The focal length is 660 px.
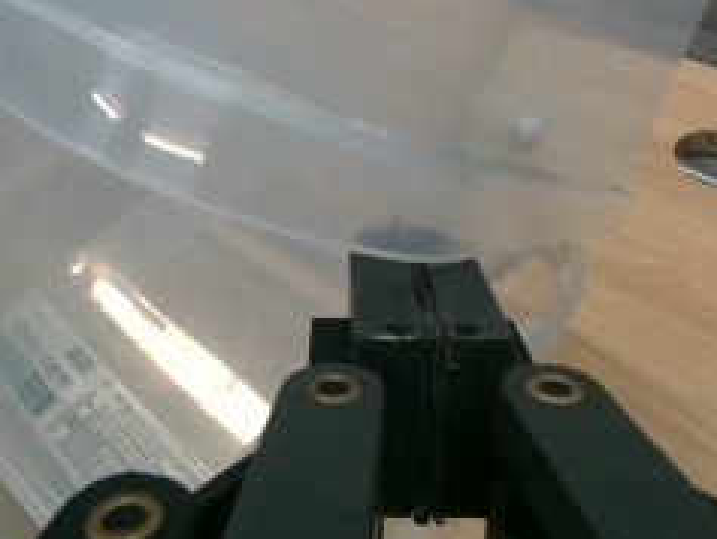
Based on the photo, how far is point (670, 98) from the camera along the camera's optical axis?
16.33 inches

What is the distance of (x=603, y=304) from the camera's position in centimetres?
32.2

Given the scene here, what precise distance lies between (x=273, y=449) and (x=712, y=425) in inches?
10.79

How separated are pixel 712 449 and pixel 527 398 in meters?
0.248

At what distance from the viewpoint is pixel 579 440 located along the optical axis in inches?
2.54

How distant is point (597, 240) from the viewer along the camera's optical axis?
348mm

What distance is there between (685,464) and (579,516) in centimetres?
25.3

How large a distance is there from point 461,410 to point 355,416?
0.067 ft

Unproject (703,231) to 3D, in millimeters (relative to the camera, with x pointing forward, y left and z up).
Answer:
(347, -182, 20)

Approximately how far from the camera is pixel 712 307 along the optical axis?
317 mm

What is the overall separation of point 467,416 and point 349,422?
22 mm

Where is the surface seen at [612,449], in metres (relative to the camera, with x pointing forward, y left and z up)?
(0.063, -0.024, -0.017)

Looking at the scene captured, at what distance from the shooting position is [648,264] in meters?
0.335

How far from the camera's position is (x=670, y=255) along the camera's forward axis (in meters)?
0.338

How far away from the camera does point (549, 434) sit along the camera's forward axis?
6.5 centimetres

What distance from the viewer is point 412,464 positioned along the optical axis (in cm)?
8.5

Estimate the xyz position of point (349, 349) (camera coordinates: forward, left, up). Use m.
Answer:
(0.089, 0.001, -0.011)
